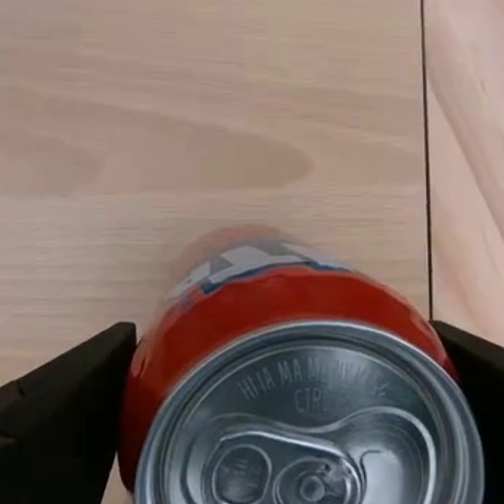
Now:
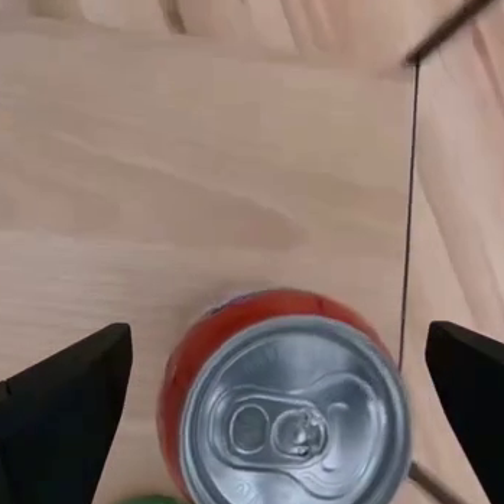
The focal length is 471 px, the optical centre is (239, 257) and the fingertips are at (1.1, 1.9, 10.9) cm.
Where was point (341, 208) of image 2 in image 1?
[348, 129]
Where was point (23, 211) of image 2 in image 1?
out of view
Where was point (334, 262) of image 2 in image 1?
[346, 191]
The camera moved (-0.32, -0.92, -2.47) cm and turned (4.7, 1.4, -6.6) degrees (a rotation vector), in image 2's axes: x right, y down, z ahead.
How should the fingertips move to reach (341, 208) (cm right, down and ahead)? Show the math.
Same point in image 1: (348, 129)
Lens distortion: small
With the camera's turn undone = (348, 129) rotated by (-4.7, -1.4, 6.6) degrees = (346, 182)
Shift in y = 182 - 208 = -26 px
Pixels from centre = 182 - 257 = -75 px
Depth = (focal length * move down - pixels from centre * move ahead) / shift = (471 * (-0.92) - (-75) * (-2.47)) / (-26) = (-433.32 - 185.25) / (-26) = -618.57 / (-26) = 23.8 cm
Right of the camera = (x - centre x) * depth / focal length = (341 - 239) * 23.8 / 471 = 5.2 cm
Down from the camera = (y - centre y) * depth / focal length = (208 - 257) * 23.8 / 471 = -2.5 cm
From the fingertips = (right, down, depth) - fingertips = (5.2, -2.5, 23.8) - (1.1, 1.9, 10.9) = (4.1, -4.4, 12.9) cm
If I closed now, would that point be between the fingertips? no
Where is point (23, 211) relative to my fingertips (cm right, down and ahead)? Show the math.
Same point in image 1: out of view, so can't triangulate
Depth by eye ~ 22.8 cm
Right of the camera = (x - centre x) * depth / focal length = (23 - 239) * 22.8 / 471 = -10.5 cm
Down from the camera = (y - centre y) * depth / focal length = (211 - 257) * 22.8 / 471 = -2.2 cm
From the fingertips = (right, down, depth) - fingertips = (-10.5, -2.2, 22.8) - (1.1, 1.9, 10.9) = (-11.6, -4.1, 11.9) cm
If I closed now, would that point be between the fingertips? no
